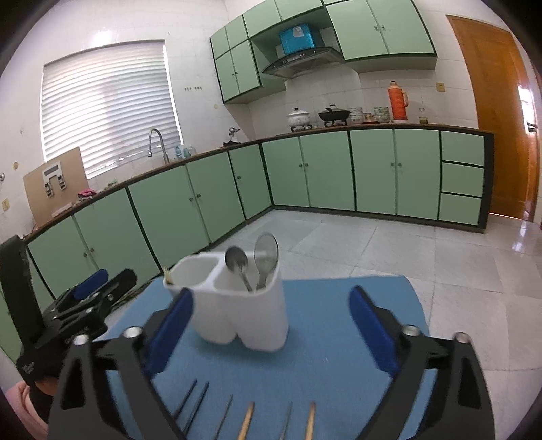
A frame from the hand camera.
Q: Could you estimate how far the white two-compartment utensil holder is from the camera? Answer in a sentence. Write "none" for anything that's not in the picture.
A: The white two-compartment utensil holder lies at roughly 21 cm from the camera.
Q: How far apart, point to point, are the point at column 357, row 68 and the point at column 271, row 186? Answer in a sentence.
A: Between the point at column 357, row 68 and the point at column 271, row 186, the distance is 154 cm.
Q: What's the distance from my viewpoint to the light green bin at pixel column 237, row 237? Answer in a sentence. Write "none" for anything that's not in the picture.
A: none
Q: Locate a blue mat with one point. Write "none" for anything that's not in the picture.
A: column 322, row 359
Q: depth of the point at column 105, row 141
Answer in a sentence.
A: The range from the camera to the point at column 105, row 141 is 129 cm.
